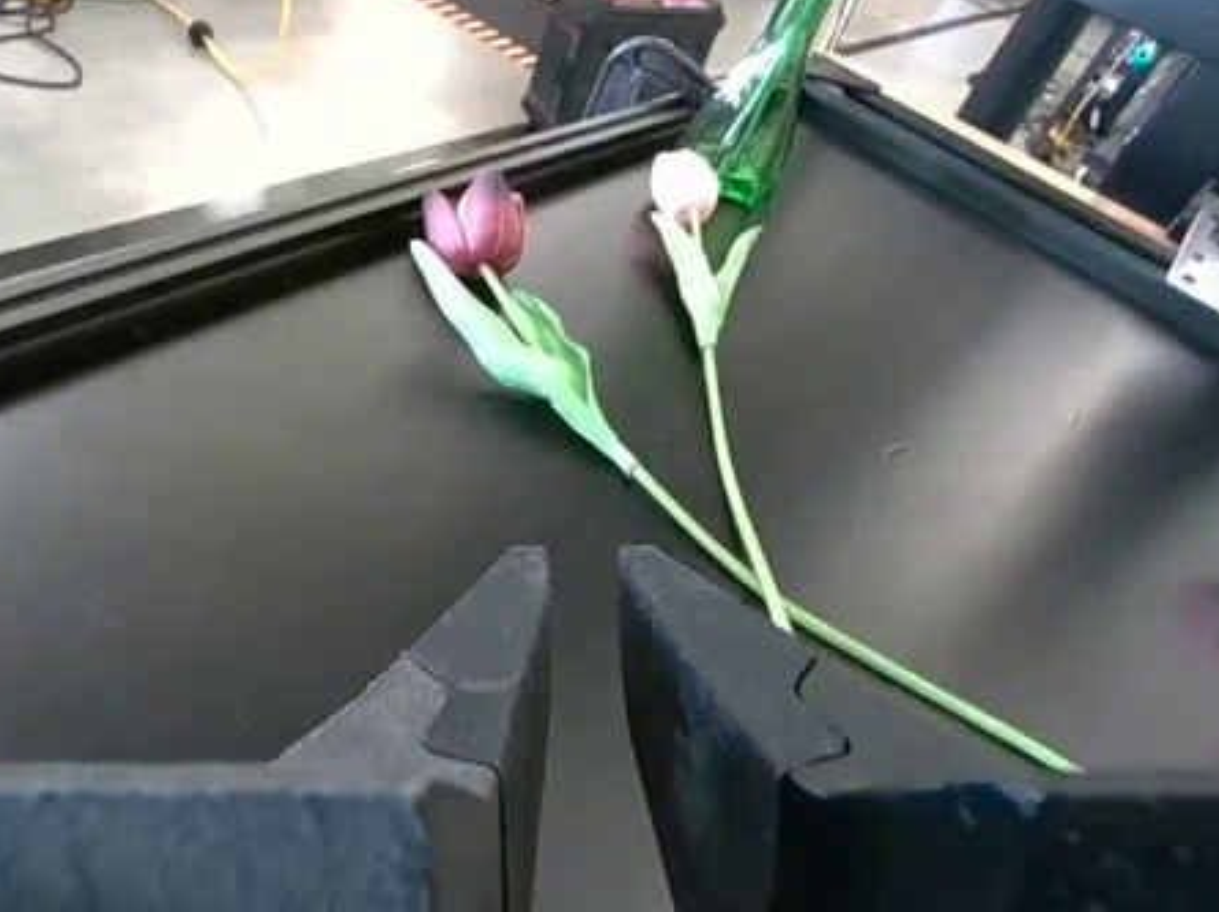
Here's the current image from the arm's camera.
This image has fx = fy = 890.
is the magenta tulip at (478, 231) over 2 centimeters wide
yep

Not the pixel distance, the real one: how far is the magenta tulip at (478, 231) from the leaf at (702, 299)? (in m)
0.107 meters

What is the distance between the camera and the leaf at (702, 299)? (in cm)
39.8 centimeters

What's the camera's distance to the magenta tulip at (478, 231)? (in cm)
36.8 centimeters

